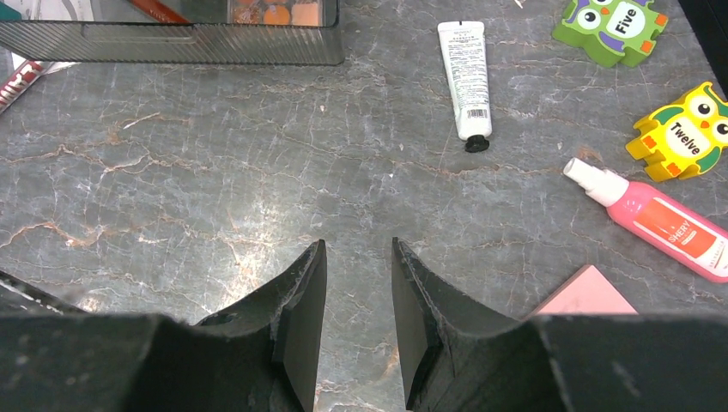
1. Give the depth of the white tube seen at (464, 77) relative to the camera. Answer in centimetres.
28.4
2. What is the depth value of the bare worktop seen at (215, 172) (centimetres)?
30.2
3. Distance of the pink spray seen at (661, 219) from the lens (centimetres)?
24.5
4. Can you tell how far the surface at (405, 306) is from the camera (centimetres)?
10.3
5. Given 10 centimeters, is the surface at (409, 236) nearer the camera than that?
no
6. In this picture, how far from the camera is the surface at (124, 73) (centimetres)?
32.1
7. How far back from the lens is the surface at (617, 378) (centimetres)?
3.1
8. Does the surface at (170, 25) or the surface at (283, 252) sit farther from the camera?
surface at (283, 252)
